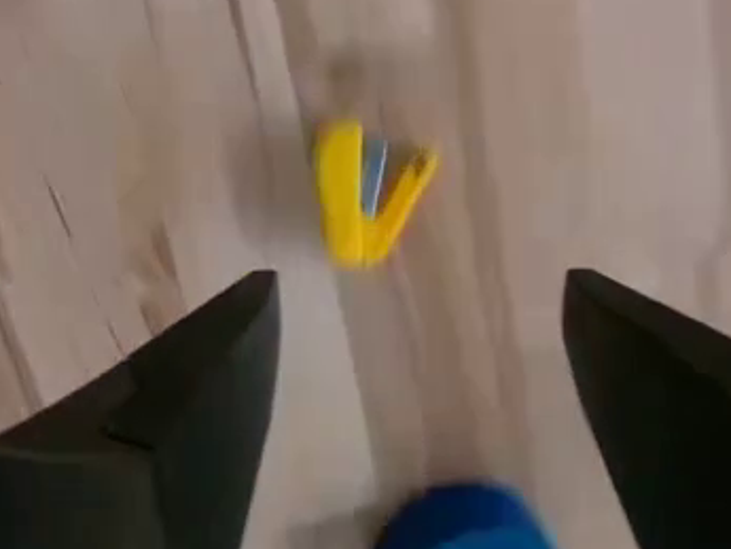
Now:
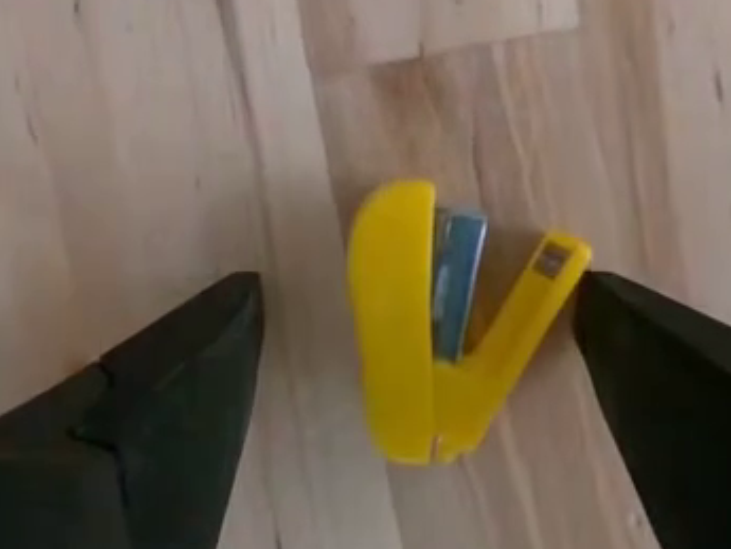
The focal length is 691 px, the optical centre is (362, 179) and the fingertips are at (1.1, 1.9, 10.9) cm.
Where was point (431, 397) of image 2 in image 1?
[361, 237]
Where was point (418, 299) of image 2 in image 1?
[354, 191]
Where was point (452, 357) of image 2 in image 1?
[371, 216]
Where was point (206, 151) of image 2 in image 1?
[228, 107]
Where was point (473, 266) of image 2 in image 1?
[381, 167]
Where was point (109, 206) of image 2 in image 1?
[172, 140]
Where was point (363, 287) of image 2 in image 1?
[325, 186]
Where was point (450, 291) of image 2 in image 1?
[368, 179]
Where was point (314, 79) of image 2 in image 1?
[289, 64]
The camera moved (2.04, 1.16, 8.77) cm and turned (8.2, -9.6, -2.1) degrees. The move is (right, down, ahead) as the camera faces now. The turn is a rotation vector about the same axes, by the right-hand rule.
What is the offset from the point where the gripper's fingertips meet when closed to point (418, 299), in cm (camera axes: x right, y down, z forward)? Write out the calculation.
Match in image 1: (354, 191)
Lens distortion: small
Without the rotation = (354, 191) rotated by (-8.2, 9.6, 2.1) degrees = (469, 294)
Parallax in x = 469 - 418 = 51 px
Pixels from centre = 469 - 362 = 107 px
Depth = (focal length * move right - pixels from centre * move ahead) / parallax = (691 * 2.04 - 107 * 8.77) / 51 = (1409.64 - 938.39) / 51 = 471.25 / 51 = 9.2 cm
Right of the camera = (x - centre x) * depth / focal length = (418 - 362) * 9.2 / 691 = 0.7 cm
Down from the camera = (y - centre y) * depth / focal length = (299 - 179) * 9.2 / 691 = 1.6 cm
From the fingertips = (right, down, depth) - fingertips = (0.7, 1.6, 9.2) - (1.1, 1.9, 10.9) = (-0.4, -0.3, -1.7) cm
If I closed now, would that point be between the fingertips? yes
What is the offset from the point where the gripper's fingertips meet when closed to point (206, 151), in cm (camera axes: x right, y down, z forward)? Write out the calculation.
Match in image 1: (228, 107)
Lens distortion: small
Without the rotation = (228, 107) rotated by (-8.2, 9.6, 2.1) degrees = (347, 204)
Parallax in x = 347 - 206 = 141 px
Pixels from centre = 347 - 362 = -15 px
Depth = (focal length * move right - pixels from centre * move ahead) / parallax = (691 * 2.04 - (-15) * 8.77) / 141 = (1409.64 - (-131.55)) / 141 = 1541.19 / 141 = 10.9 cm
Right of the camera = (x - centre x) * depth / focal length = (206 - 362) * 10.9 / 691 = -2.5 cm
Down from the camera = (y - centre y) * depth / focal length = (151 - 179) * 10.9 / 691 = -0.4 cm
From the fingertips = (right, down, depth) - fingertips = (-2.5, -0.4, 10.9) - (1.1, 1.9, 10.9) = (-3.6, -2.3, 0.0) cm
If I closed now, would that point be between the fingertips? no
